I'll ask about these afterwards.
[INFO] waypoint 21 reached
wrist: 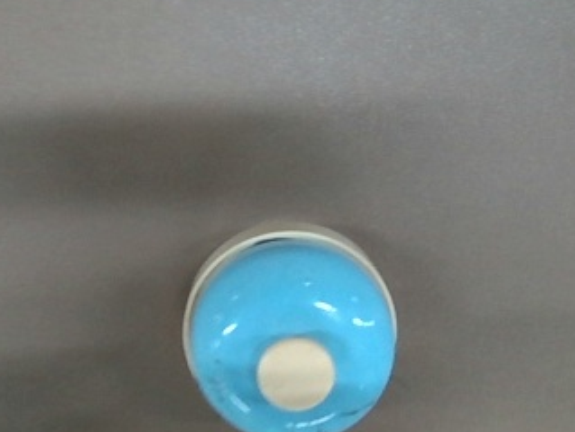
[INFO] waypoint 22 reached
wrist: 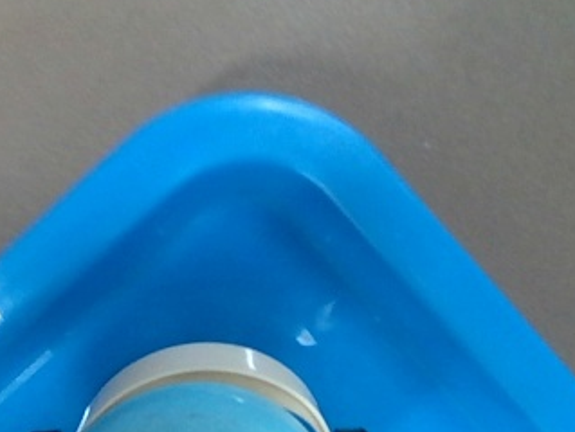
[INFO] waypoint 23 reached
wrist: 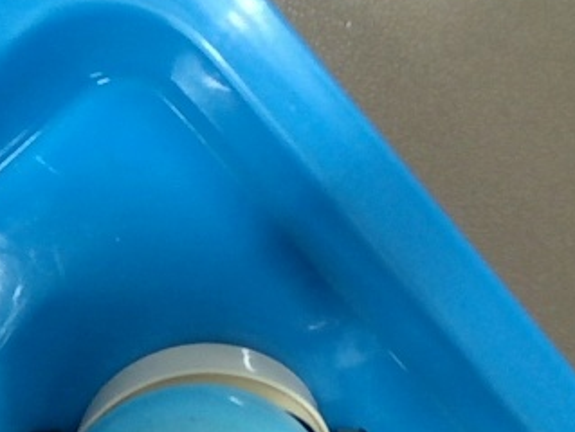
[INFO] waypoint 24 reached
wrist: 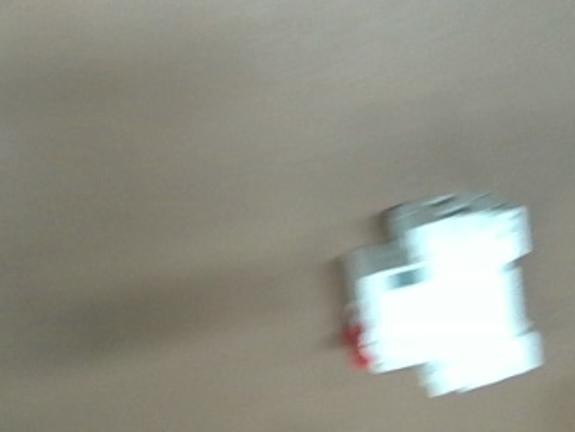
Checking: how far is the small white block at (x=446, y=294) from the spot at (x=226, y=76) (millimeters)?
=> 129 millimeters
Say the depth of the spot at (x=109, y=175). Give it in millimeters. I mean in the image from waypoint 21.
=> 211 millimeters
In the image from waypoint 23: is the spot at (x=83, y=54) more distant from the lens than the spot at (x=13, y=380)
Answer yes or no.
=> no
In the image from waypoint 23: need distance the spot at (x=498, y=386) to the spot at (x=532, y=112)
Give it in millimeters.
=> 61 millimeters
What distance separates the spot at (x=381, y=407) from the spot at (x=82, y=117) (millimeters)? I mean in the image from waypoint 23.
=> 91 millimeters
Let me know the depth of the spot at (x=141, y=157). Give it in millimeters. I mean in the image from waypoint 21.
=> 210 millimeters
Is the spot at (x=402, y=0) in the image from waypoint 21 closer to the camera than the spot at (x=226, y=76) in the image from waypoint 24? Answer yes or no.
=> yes
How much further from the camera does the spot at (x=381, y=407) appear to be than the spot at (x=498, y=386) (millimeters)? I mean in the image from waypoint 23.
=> 29 millimeters
